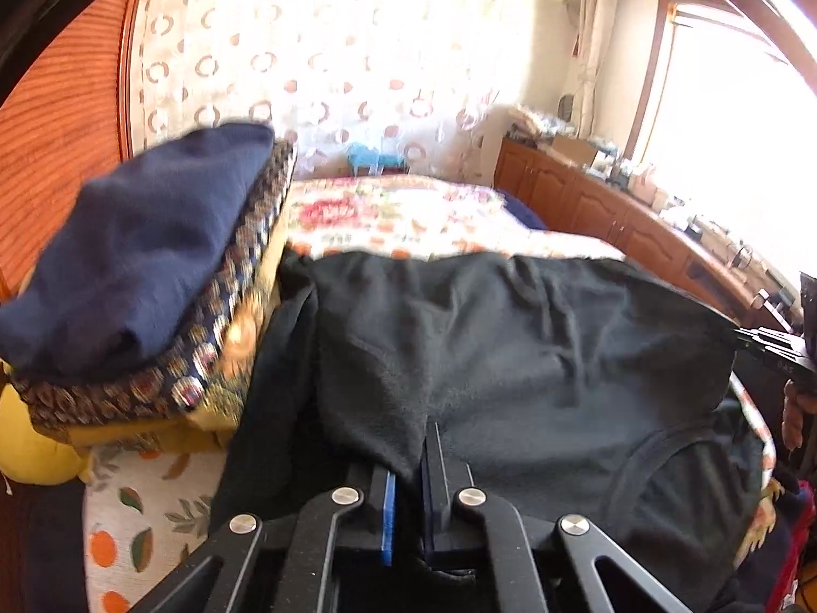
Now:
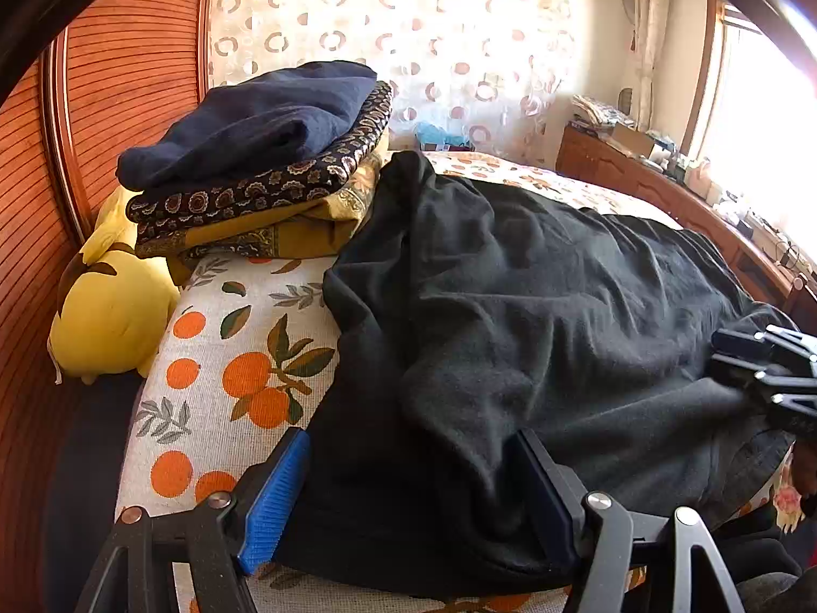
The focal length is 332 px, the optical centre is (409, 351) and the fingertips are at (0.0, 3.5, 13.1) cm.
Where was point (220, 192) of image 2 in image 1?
[82, 399]
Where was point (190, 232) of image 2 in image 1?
[71, 430]
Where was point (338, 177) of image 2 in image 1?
[188, 403]
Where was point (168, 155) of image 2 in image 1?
[28, 330]
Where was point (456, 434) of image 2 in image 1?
out of view
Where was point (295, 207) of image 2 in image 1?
[158, 422]
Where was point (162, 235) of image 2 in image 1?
[48, 426]
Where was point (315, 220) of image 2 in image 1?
[188, 428]
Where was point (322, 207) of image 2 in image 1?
[187, 422]
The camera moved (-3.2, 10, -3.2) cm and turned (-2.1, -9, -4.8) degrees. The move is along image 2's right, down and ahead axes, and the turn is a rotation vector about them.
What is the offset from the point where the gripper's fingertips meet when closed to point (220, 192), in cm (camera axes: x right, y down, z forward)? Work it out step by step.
Same point in image 1: (82, 399)
Lens distortion: too large to triangulate
Depth ≈ 15.7 cm
Right of the camera ≈ -11.2 cm
Down from the camera ≈ -9.4 cm
Offset = (right, down, depth) - fingertips = (-11.2, -9.4, 15.7) - (0.0, 3.5, 13.1) = (-11.2, -12.9, 2.6) cm
Between the fingers? no
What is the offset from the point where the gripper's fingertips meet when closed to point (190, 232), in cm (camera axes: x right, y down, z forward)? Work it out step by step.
Same point in image 1: (71, 430)
Lens distortion: too large to triangulate
Depth ≈ 16.6 cm
Right of the camera ≈ -13.8 cm
Down from the camera ≈ -7.5 cm
Offset = (right, down, depth) - fingertips = (-13.8, -7.5, 16.6) - (0.0, 3.5, 13.1) = (-13.8, -11.0, 3.5) cm
Between the fingers? no
